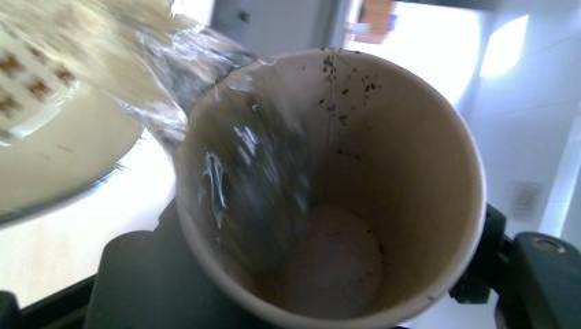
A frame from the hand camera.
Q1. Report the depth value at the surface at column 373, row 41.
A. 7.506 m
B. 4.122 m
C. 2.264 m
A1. C

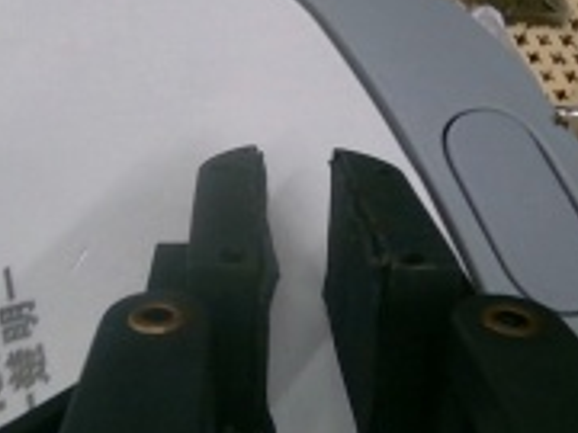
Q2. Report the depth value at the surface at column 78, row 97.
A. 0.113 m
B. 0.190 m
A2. A

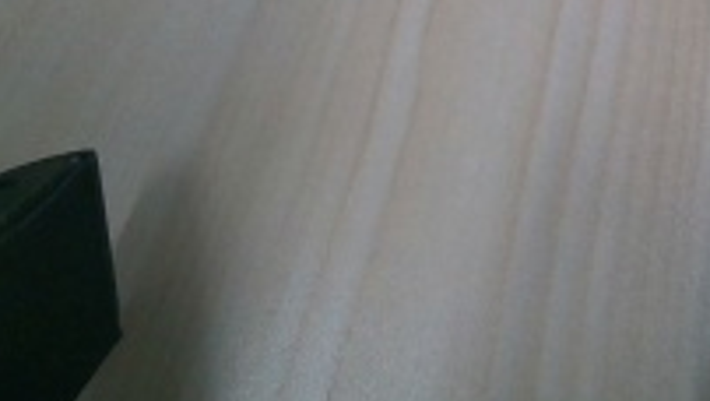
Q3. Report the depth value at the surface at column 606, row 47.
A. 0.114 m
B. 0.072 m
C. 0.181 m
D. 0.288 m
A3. A

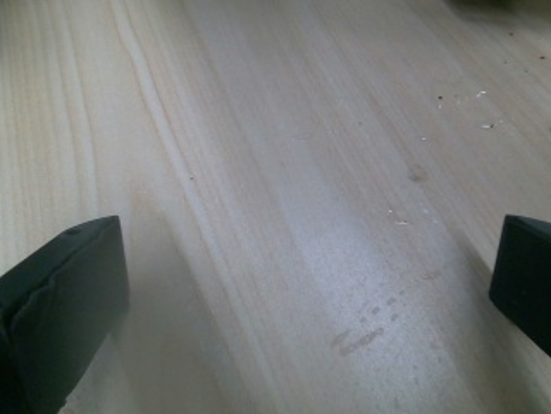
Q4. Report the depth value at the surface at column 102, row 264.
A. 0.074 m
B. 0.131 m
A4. A

